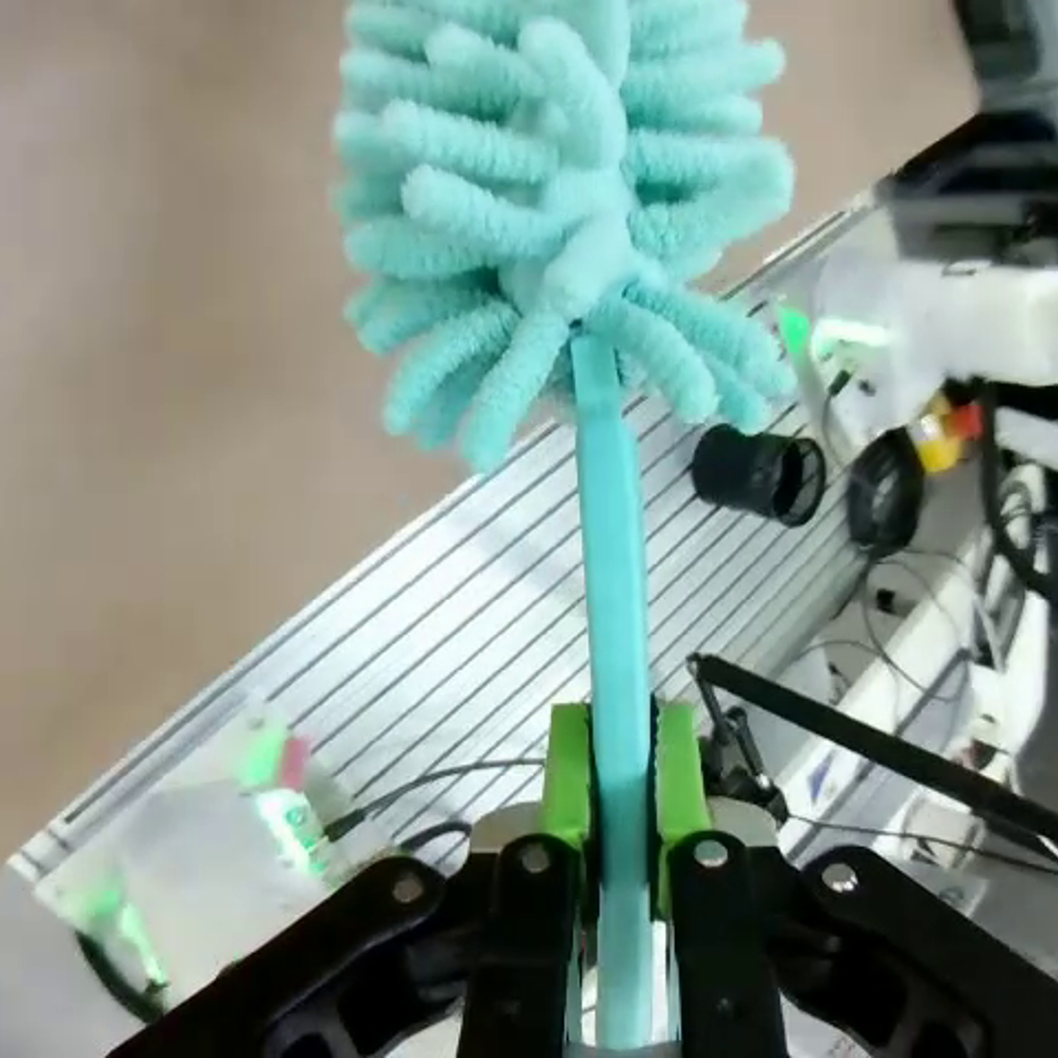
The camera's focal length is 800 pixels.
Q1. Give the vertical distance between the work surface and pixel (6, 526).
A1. 14.9 cm.

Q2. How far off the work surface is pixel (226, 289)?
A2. 15.2 cm.

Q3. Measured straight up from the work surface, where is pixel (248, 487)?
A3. 14.8 cm.

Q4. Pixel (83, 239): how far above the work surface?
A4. 15.4 cm.

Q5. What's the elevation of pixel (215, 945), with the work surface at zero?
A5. 15.4 cm.

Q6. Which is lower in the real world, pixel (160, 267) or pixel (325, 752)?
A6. Pixel (325, 752).

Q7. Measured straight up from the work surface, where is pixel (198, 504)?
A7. 14.8 cm.

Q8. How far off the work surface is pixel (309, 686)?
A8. 0.0 cm.

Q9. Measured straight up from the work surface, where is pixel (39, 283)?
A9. 15.3 cm.

